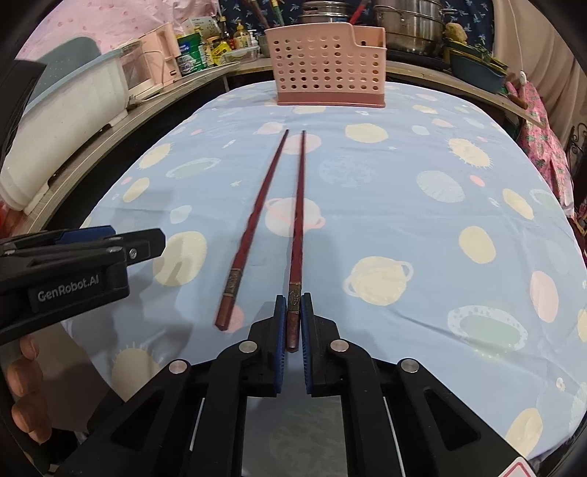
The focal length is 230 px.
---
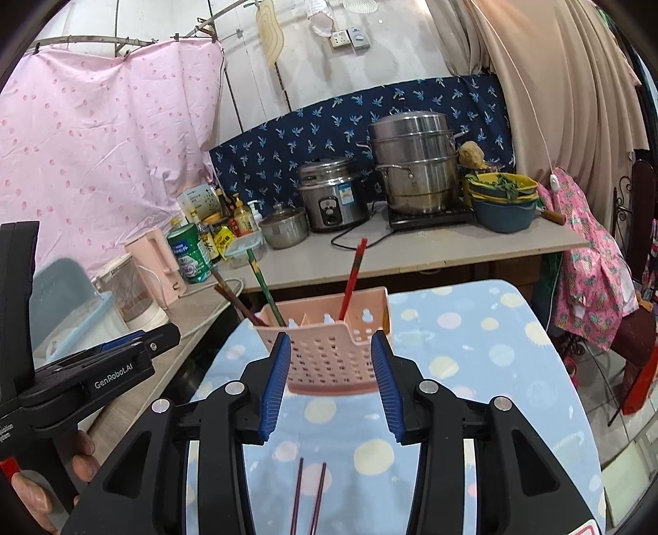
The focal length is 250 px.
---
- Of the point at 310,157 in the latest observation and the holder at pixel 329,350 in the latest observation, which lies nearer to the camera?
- the holder at pixel 329,350 in the latest observation
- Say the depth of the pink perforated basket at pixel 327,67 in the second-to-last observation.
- 26.7 cm
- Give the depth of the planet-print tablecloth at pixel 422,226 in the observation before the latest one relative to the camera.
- 15.1 cm
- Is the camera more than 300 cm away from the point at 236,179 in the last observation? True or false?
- false
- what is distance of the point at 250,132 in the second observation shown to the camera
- 104.5 cm
